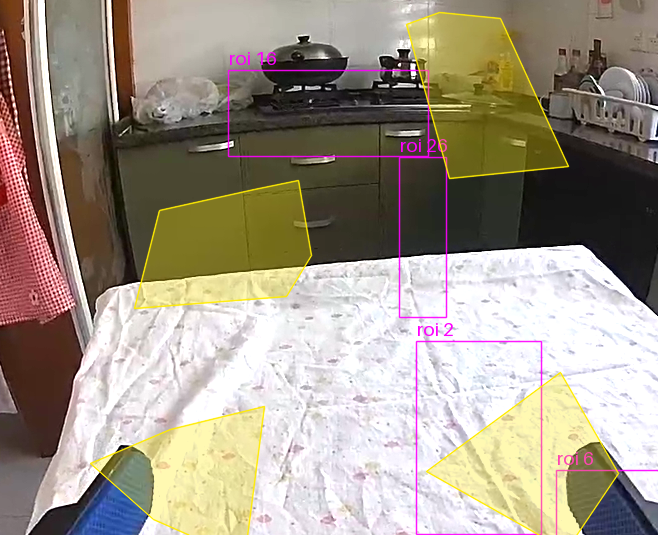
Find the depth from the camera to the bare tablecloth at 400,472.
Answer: Approx. 0.33 meters.
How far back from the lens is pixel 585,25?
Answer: Approx. 1.72 meters.
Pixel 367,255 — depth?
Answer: Approx. 1.85 meters.
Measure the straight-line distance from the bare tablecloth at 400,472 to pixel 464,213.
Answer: Approx. 1.64 meters.
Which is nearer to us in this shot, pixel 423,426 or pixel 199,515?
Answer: Pixel 199,515.
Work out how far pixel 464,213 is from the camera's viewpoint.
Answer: Approx. 1.87 meters.
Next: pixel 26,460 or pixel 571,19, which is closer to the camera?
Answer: Pixel 26,460.
